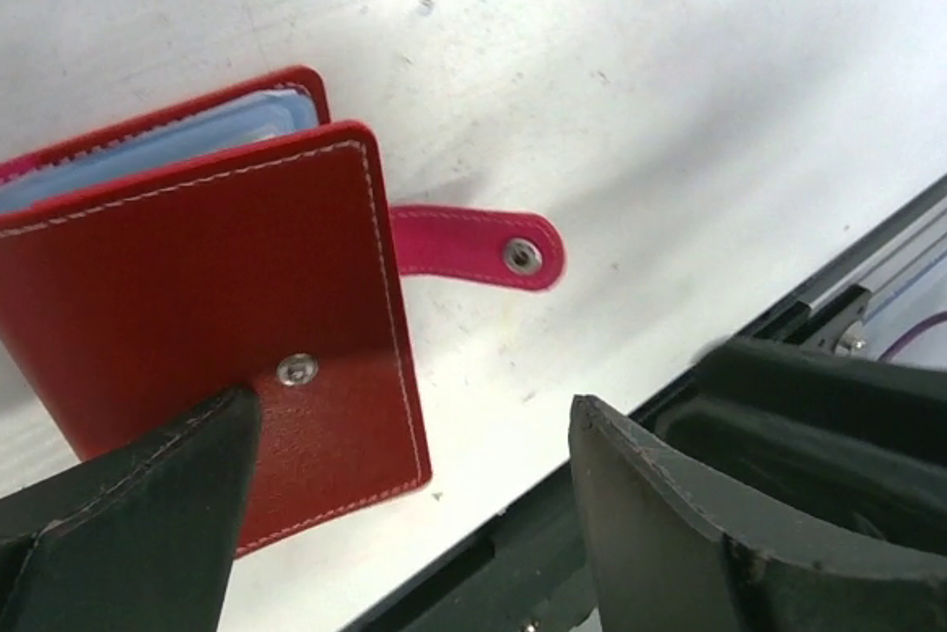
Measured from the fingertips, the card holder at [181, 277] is 5.3 cm away.
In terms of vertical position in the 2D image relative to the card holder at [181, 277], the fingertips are further down.
